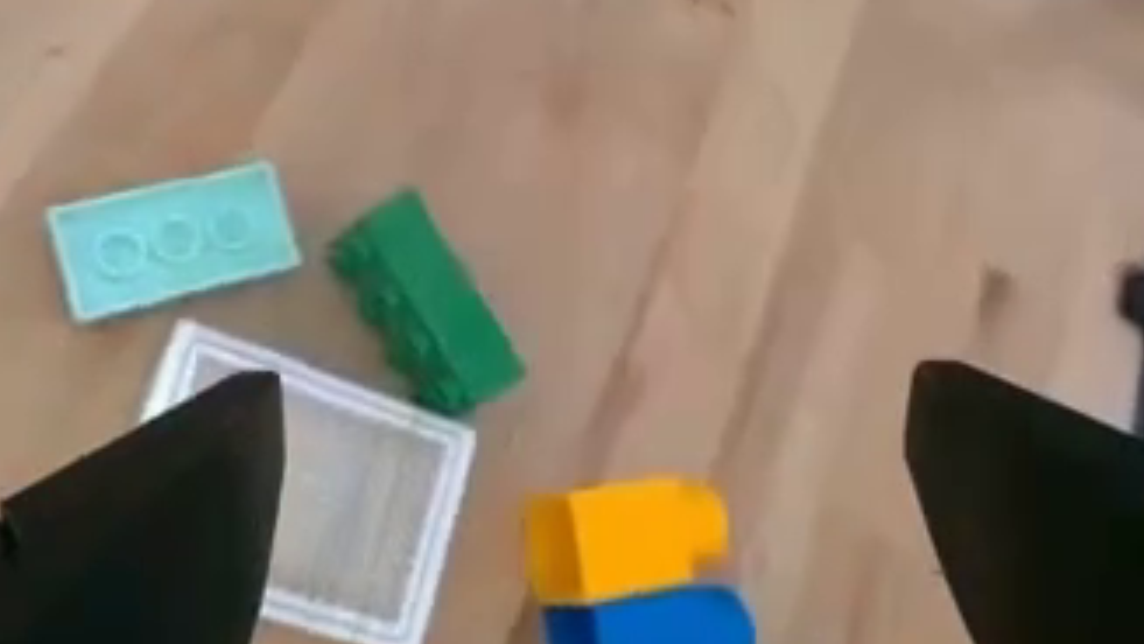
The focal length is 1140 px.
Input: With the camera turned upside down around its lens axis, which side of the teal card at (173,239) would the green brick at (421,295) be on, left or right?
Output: Left
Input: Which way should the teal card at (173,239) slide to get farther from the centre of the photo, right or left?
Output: Left
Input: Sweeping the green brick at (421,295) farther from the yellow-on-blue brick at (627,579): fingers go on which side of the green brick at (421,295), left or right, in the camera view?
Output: Right
